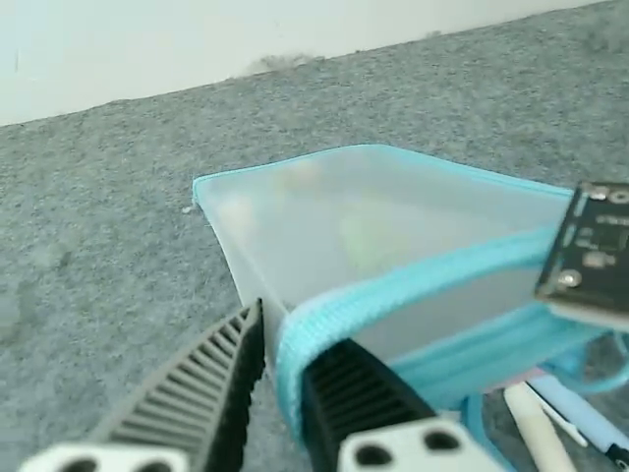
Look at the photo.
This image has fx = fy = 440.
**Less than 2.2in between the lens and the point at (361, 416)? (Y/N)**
N

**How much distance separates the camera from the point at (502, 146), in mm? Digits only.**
303

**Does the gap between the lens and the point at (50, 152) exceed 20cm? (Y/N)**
Y

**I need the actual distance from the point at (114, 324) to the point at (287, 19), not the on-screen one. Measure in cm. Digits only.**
29.7

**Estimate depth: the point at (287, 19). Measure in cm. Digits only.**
39.4

